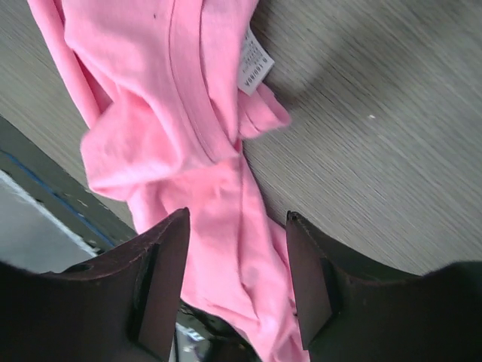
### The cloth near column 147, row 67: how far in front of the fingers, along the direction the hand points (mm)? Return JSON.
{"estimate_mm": 79}

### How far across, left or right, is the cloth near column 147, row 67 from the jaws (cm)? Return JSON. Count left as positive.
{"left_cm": 5.3}

